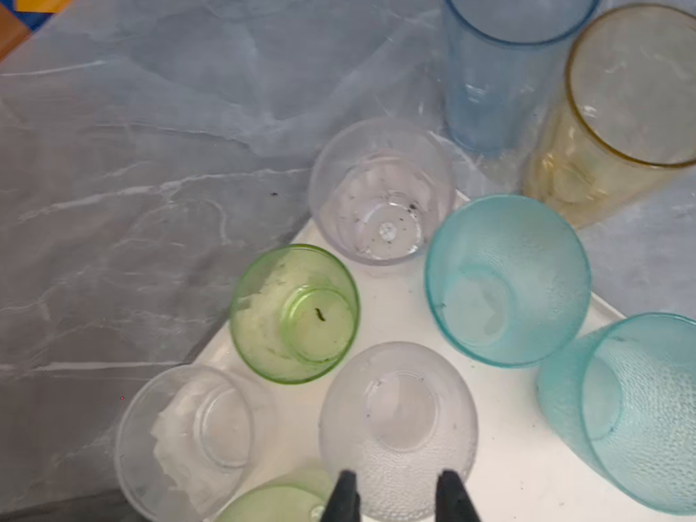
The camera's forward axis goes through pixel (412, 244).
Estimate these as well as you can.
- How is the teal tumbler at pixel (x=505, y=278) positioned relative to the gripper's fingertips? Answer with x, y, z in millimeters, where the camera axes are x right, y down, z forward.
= (52, -34, 124)
